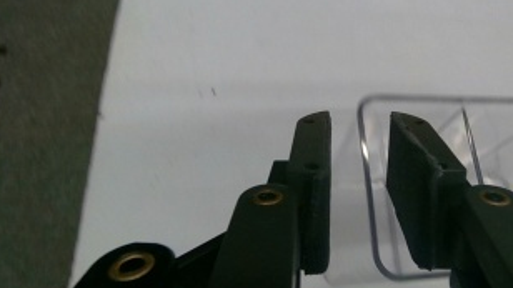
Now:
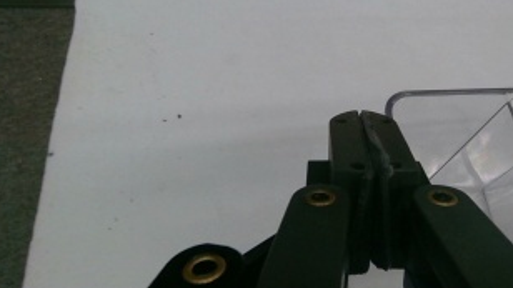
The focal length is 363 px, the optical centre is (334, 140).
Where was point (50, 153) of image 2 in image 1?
[101, 118]
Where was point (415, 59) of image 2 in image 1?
[427, 57]
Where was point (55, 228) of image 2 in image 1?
[107, 181]
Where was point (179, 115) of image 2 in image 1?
[212, 89]
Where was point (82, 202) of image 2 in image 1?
[129, 160]
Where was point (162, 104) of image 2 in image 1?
[198, 79]
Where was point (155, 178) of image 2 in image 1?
[191, 146]
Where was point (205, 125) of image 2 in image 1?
[236, 102]
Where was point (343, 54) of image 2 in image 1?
[362, 46]
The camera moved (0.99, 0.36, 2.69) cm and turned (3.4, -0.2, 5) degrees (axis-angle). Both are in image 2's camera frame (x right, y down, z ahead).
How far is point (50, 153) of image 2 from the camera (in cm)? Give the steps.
In image 1: (101, 118)
Lens distortion: small
Corrected for the turn = (101, 118) rotated by (-3.4, 0.2, -5) degrees = (103, 160)
Parallax in x = 103 − 50 = 53 px
Pixels from centre = 103 − 334 = -231 px
Depth = (focal length × move right − pixels from centre × move ahead) ÷ parallax = (363 × 0.99 − (-231) × 2.69) ÷ 53 = (359.37 − (-621.39)) ÷ 53 = 980.76 ÷ 53 = 18.5 cm
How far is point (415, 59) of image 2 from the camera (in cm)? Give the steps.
In image 1: (427, 57)
Lens distortion: small
Corrected for the turn = (427, 57) rotated by (-3.4, 0.2, -5) degrees = (421, 72)
Parallax in y = 72 − 59 = 13 px
Pixels from centre = 72 − 140 = -68 px
Depth = (focal length × move down − pixels from centre × move ahead) ÷ parallax = (363 × 0.36 − (-68) × 2.69) ÷ 13 = (130.68 − (-182.92)) ÷ 13 = 313.6 ÷ 13 = 24.1 cm
